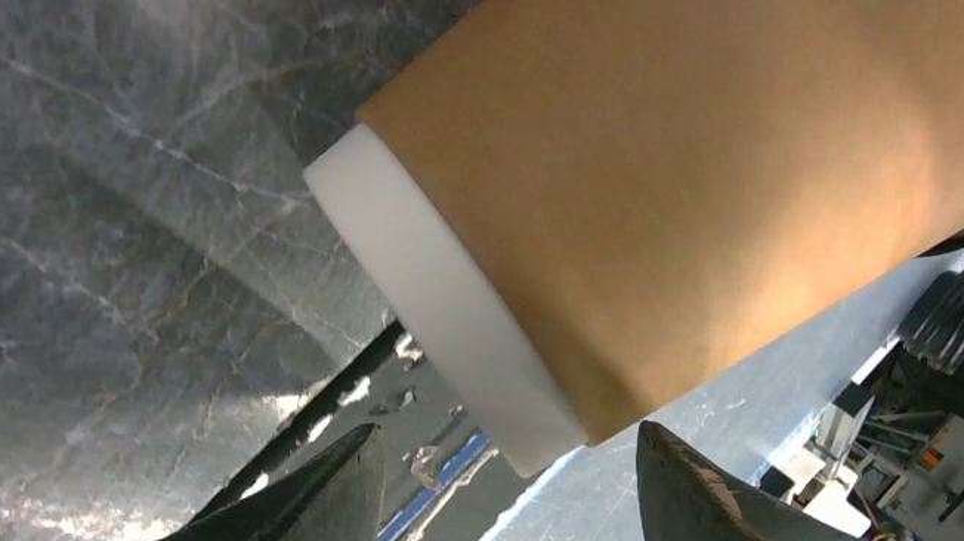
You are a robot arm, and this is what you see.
Compared with the jaws, the cup at pixel (x=707, y=207) is off to the right.
